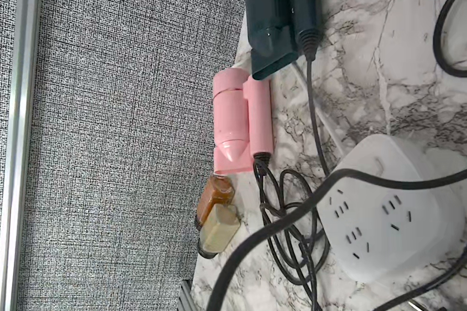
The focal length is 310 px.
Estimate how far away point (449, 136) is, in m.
0.229
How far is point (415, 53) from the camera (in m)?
0.263
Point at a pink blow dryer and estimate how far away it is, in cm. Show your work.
Pixel: (243, 106)
Opposite edges: (242, 69), (243, 171)
Apparent size = sqrt((243 - 242)^2 + (171 - 69)^2) = 102 px
Actual size: about 15.7 cm
Distance from the camera = focal length * actual size / apparent size = 310 * 15.7 / 102 = 47.7 cm
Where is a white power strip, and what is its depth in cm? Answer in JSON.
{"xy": [392, 230], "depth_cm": 23.4}
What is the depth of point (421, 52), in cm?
25.8
